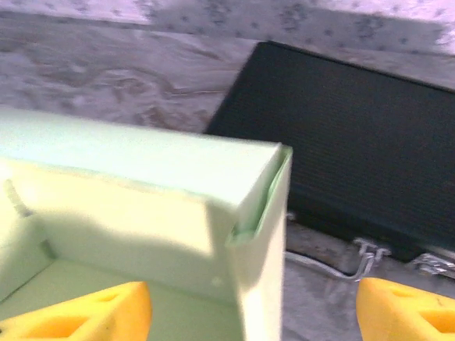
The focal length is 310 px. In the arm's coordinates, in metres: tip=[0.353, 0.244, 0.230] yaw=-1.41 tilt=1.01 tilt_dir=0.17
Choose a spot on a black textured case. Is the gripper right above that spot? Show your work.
Black textured case: at (396, 161)
Going straight down, the gripper lands at: (254, 295)
Error right in the picture ≈ 0.137 m
Error up in the picture ≈ 0.150 m
Picture right, in the arm's axes = (cos(yaw), sin(yaw)) = (cos(-1.41), sin(-1.41)) = (0.160, -0.987)
Picture up, in the arm's axes = (-sin(yaw), cos(yaw)) = (0.987, 0.160)
Move = error right · picture right + error up · picture up = 0.137 · (0.160, -0.987) + 0.150 · (0.987, 0.160) = (0.170, -0.111) m
New position = tip + move = (0.353, 0.244) + (0.170, -0.111) = (0.523, 0.133) m
Distance to move = √(0.170² + (-0.111)²) = 0.203 m
Lined up (within 0.02 m)? 0.203 ≥ 0.02, so no
